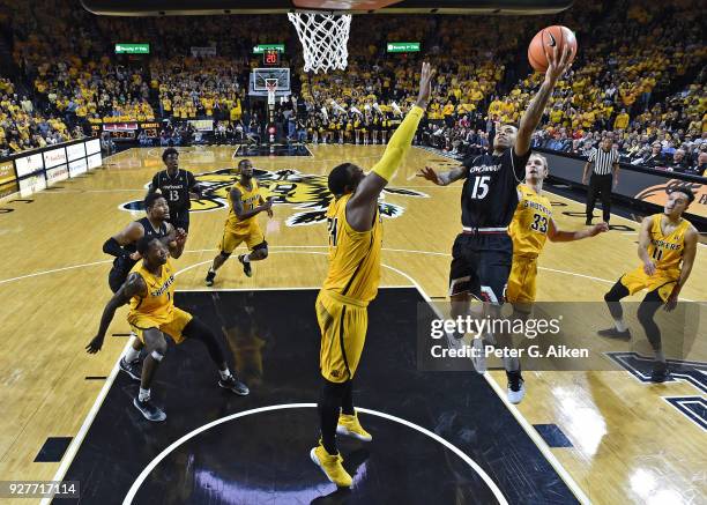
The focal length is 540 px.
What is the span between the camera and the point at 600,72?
73.0 ft

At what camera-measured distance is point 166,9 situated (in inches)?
856

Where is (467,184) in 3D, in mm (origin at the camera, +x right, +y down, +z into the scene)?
(850, -509, 4000)

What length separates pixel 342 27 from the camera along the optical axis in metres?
16.4

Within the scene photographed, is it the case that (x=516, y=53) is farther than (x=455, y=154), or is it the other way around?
(x=516, y=53)

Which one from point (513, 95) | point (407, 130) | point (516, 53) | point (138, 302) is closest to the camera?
point (407, 130)

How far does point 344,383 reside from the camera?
3254 mm

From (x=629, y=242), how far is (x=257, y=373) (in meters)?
7.47

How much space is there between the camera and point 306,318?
6.03 m

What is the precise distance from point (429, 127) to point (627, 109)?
32.9 feet

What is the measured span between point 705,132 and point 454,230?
8.89m

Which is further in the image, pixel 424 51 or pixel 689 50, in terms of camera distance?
pixel 424 51

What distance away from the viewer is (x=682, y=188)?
4645 mm

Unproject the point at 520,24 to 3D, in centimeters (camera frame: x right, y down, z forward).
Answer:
(943, -1286, 3025)

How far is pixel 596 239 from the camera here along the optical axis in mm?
9578

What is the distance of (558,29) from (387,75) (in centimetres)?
2895

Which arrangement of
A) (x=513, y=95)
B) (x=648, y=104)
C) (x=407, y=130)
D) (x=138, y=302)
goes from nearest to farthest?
(x=407, y=130) → (x=138, y=302) → (x=648, y=104) → (x=513, y=95)

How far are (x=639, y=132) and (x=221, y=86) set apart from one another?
70.6ft

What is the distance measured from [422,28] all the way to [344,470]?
33.2m

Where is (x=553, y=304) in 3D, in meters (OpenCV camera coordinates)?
(2.47, 0.64, 6.59)

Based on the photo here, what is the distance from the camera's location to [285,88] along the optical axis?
28.0m

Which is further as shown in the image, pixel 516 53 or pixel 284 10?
pixel 516 53

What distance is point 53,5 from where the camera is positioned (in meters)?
29.2
